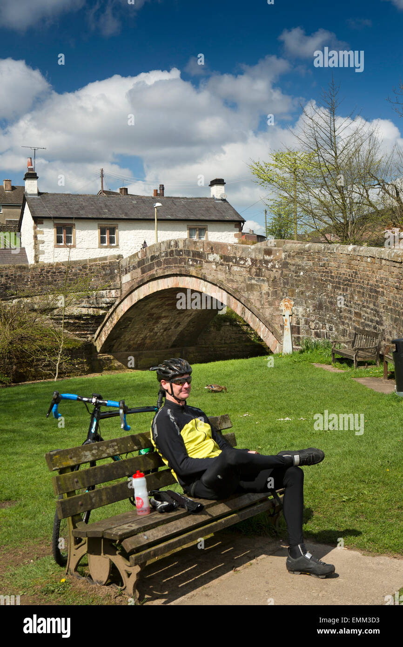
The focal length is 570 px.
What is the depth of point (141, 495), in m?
3.686
